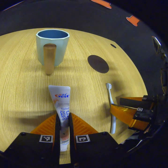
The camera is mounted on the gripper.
**how far between the point at [13, 54] and the light wood desk near [8, 88]
No need to be exact. Write numbers in words.**
one hundred sixty-eight millimetres

**how far between the point at [77, 49] and the point at [30, 79]
No need to be exact. Write numbers in words.**
two hundred twenty millimetres

**how far between the point at [110, 112] and the point at [40, 76]
No need to be exact. Write numbers in words.**
two hundred thirty-four millimetres

